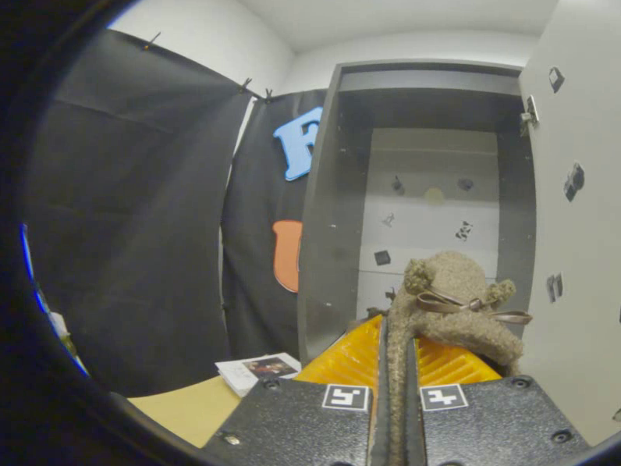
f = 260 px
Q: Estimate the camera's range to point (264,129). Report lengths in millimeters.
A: 1145 millimeters.
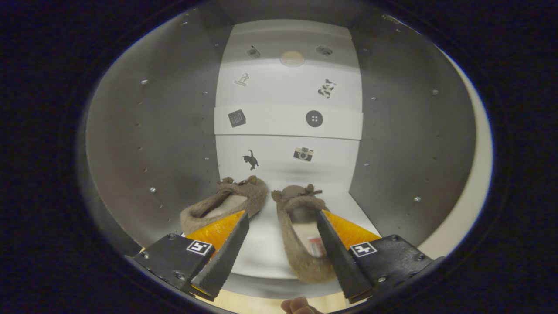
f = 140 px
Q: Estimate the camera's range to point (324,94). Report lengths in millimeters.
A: 271 millimeters.
